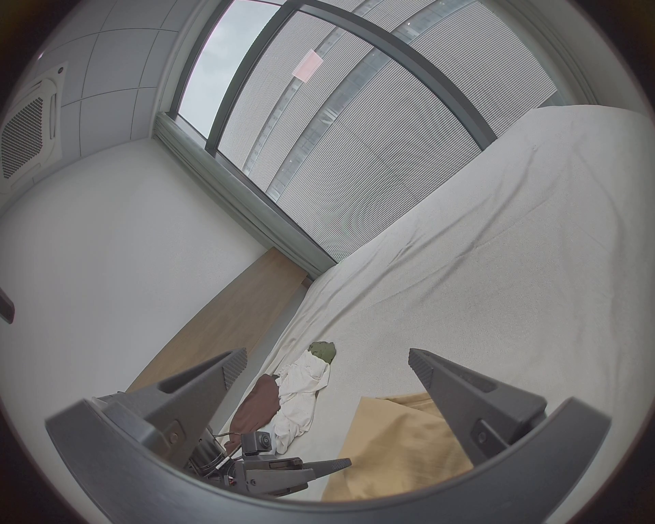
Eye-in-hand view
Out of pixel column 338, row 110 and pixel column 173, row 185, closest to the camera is pixel column 338, row 110.
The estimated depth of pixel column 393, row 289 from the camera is 0.511 m.
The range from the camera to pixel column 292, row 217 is 1.435 m.
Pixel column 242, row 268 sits 1.280 m from the camera.
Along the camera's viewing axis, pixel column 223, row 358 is 0.072 m out.
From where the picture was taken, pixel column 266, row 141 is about 1.159 m away.
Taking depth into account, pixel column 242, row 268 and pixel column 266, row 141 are 0.999 m apart.
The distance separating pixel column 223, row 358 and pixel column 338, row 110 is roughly 1.316 m.
